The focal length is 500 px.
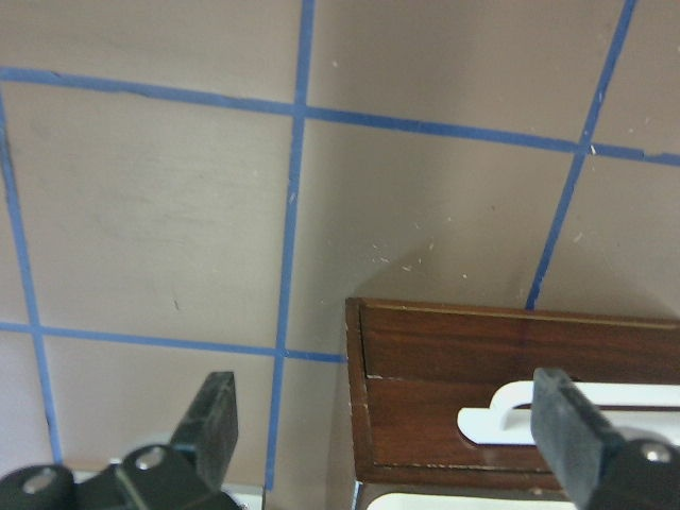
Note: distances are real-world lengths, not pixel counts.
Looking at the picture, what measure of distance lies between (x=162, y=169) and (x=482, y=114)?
0.891 feet

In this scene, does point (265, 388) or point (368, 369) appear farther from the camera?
point (265, 388)

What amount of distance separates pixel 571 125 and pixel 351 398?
11.25 inches

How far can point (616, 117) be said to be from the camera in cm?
41.2

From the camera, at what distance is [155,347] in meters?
0.497

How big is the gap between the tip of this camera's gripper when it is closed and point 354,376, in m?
0.215

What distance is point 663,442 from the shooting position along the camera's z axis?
0.097 m

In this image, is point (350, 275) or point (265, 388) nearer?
point (350, 275)

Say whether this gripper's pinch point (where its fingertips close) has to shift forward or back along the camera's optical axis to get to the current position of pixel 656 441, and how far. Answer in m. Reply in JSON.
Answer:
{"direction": "back", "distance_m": 0.062}

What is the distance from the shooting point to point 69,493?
93 mm

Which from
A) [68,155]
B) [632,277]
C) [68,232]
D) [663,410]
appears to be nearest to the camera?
[663,410]

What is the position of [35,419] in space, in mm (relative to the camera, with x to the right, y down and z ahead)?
(-337, 178, 533)

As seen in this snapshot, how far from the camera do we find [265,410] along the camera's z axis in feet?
1.756

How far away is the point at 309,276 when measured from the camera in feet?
1.535

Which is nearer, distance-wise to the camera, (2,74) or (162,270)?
(2,74)

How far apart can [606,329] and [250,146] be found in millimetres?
370

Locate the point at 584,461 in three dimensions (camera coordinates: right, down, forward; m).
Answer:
(0.052, 0.046, 0.109)

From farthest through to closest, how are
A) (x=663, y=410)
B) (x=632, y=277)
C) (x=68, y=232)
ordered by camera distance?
1. (x=632, y=277)
2. (x=68, y=232)
3. (x=663, y=410)

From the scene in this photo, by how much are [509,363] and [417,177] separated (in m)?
0.173

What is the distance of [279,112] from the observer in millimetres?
402

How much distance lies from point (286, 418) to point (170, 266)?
0.689 ft

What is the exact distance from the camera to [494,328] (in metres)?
0.452

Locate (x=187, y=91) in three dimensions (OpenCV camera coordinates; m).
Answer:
(-0.127, -0.128, 0.393)

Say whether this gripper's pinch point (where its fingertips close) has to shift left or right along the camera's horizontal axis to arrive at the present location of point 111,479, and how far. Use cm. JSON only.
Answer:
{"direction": "left", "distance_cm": 5.7}

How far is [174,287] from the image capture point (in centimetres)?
46.9

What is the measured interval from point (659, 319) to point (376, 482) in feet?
1.210

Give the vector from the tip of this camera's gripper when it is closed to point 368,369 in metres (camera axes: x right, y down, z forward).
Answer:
(0.004, 0.050, 0.221)
